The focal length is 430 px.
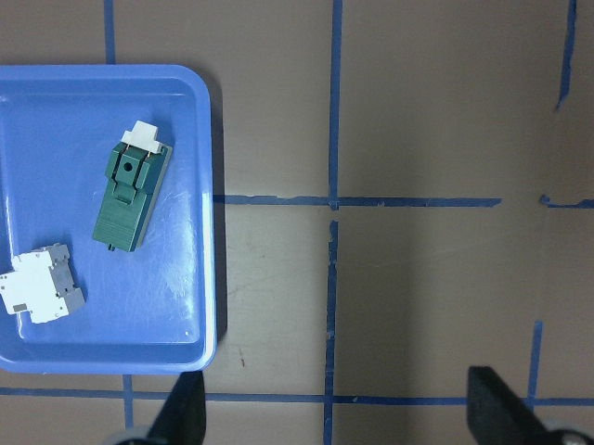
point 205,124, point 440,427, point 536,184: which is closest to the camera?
point 205,124

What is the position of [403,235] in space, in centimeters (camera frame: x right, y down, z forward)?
(11.1, 1.4, 48.6)

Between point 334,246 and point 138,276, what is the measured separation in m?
0.225

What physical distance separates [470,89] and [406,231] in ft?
0.539

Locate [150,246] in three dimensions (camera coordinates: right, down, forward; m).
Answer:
(-0.172, 0.027, 0.487)

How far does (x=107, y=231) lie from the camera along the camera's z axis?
45.6cm

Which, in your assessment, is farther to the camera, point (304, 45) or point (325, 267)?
point (325, 267)

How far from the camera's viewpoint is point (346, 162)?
0.473m

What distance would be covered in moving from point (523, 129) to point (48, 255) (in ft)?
1.716

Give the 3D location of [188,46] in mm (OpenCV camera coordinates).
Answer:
(-121, -184, 453)

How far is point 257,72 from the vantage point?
45.7 centimetres

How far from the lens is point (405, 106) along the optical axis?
46.2 centimetres

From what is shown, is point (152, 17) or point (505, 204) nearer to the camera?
point (152, 17)

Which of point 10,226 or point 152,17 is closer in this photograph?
point 152,17

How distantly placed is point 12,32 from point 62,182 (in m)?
0.162

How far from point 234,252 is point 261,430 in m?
0.224

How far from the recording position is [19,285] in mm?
460

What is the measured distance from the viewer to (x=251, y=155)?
0.472 meters

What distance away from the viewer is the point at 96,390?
20.58 inches

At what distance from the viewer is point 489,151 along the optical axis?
0.469 metres

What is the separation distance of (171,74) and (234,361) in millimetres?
326

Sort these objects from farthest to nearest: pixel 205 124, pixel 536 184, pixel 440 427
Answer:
pixel 440 427 > pixel 536 184 > pixel 205 124

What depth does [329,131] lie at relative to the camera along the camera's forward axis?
467 millimetres
